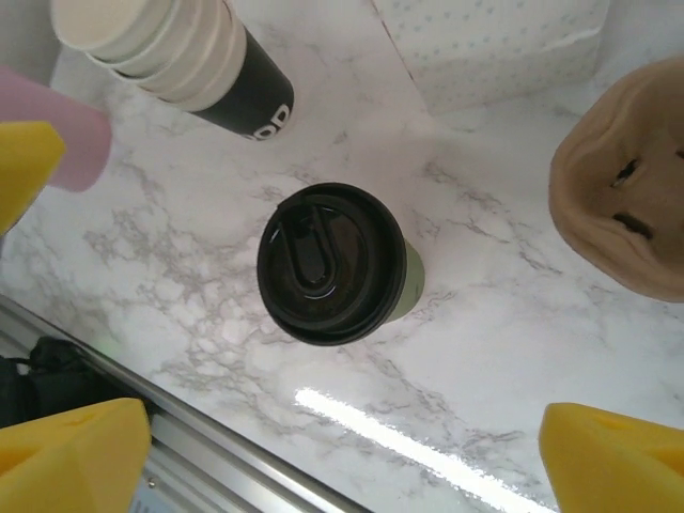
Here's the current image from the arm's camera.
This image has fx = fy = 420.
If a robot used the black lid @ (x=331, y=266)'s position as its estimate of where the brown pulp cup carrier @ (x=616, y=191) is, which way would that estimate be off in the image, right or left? left
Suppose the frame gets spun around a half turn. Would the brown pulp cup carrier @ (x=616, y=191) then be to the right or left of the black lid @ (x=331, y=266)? left
